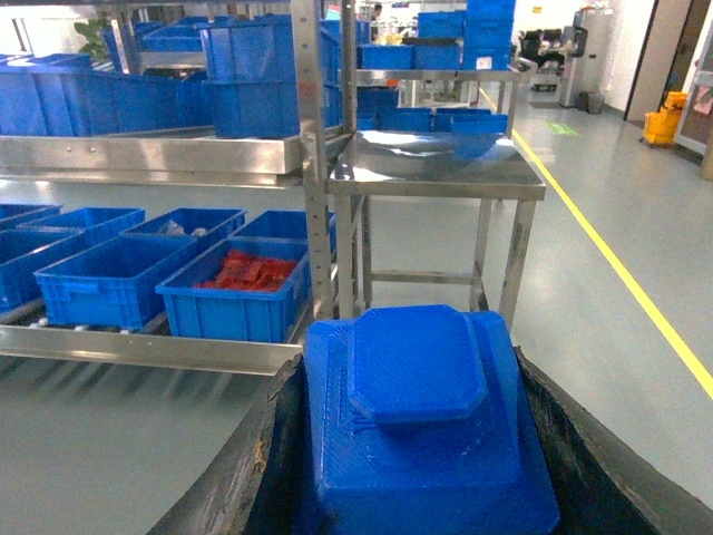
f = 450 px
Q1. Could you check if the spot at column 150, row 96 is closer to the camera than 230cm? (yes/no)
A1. Yes

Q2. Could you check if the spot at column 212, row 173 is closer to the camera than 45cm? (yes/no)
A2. No

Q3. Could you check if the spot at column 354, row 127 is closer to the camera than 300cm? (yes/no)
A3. Yes

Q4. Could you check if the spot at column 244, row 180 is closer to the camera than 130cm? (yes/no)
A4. Yes

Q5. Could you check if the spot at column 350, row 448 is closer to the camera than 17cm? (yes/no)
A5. Yes

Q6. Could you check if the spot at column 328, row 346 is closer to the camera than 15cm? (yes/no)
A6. Yes

